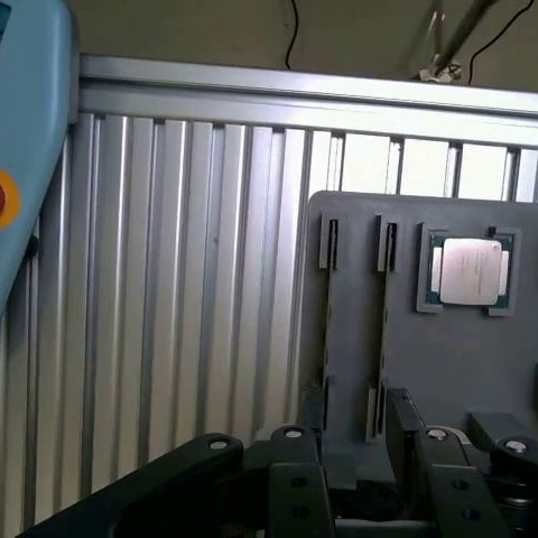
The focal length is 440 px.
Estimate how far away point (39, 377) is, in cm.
30.7
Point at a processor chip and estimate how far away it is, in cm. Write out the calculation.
Position in the image: (472, 280)
Endpoints: (440, 270), (506, 273)
Apparent span = sqrt((506 - 440)^2 + (273 - 270)^2) = 66 px
Physical span: about 4.3 cm
Distance = focal length * physical span / apparent span = 440 * 4.3 / 66 = 28.7 cm
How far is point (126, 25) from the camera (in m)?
1.088
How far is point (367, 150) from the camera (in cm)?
29.5
